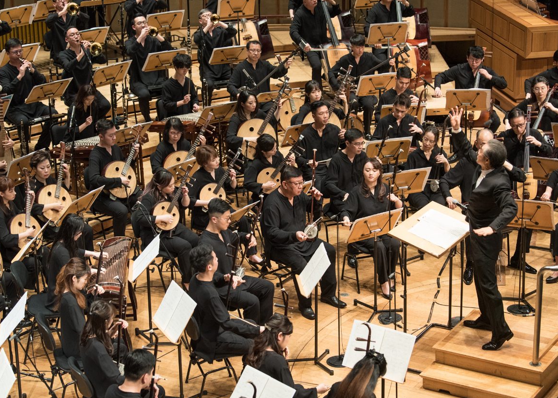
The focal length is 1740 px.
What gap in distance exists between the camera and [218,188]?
52.7ft

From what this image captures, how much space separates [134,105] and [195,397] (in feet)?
29.3

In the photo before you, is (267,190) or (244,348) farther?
(267,190)

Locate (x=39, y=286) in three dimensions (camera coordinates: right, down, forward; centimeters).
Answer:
(-219, 80, 1588)

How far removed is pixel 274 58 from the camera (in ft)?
82.0

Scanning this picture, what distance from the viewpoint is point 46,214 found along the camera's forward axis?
50.5 feet

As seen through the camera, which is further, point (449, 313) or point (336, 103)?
point (336, 103)

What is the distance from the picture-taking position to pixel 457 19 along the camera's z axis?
28.5 m

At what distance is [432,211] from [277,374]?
10.5 ft

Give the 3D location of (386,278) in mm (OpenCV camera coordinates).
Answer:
(947, 694, 15270)

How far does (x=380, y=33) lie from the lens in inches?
838

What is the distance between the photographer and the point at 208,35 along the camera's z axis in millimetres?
21940

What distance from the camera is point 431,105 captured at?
21742 mm

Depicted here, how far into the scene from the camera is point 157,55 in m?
19.4

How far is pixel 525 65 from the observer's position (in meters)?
23.3

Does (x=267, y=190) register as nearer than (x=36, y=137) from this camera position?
Yes

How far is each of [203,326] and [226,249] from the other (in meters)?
1.72

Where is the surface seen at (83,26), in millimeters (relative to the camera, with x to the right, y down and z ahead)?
(-2626, -2317, 23368)

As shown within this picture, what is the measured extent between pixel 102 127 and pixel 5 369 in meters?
6.99

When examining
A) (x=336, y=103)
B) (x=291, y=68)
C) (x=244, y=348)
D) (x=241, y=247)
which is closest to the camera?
(x=244, y=348)

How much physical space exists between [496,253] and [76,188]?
6707mm

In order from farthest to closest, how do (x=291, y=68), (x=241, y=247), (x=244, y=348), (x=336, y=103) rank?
(x=291, y=68) > (x=336, y=103) > (x=241, y=247) > (x=244, y=348)

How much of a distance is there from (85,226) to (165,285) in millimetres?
1363
